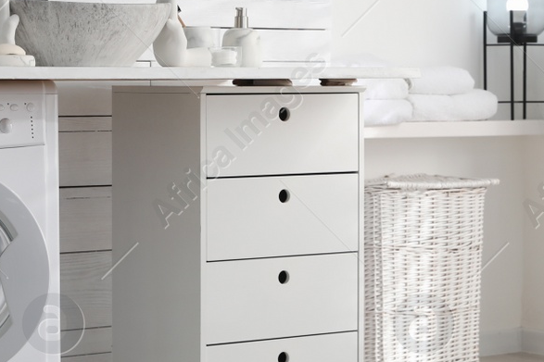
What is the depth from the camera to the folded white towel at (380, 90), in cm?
410.5
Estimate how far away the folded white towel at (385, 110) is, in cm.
408.6
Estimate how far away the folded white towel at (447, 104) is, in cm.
428.5
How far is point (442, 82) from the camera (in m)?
4.29
